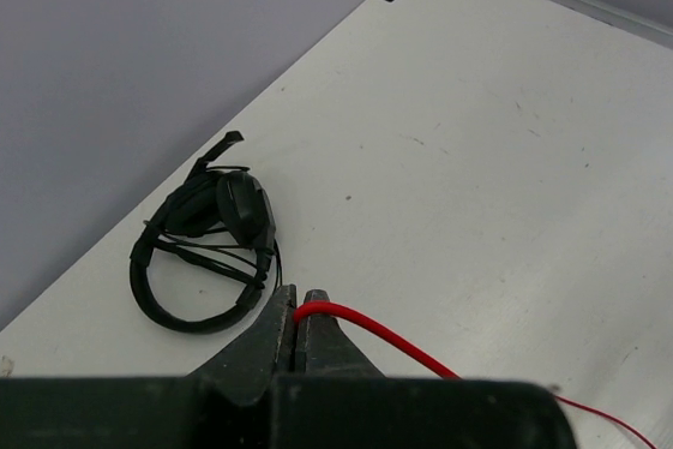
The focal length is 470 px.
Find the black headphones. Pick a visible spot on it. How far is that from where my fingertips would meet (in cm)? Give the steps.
Where the fingertips would meet: at (303, 300), depth ~ 14.9 cm
Black headphones: at (216, 195), depth ~ 51.9 cm
Forward = object depth - fingertip depth = 51.9 - 14.9 = 37.0 cm
Right of the fingertips ~ -10.9 cm
Down from the fingertips ~ -7.4 cm
Distance = sqrt(forward**2 + right**2 + down**2) = sqrt(37.0**2 + (-10.9)**2 + (-7.4)**2) = 39.3 cm
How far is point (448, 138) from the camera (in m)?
0.571
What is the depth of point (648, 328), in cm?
43.9
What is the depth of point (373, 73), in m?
0.638
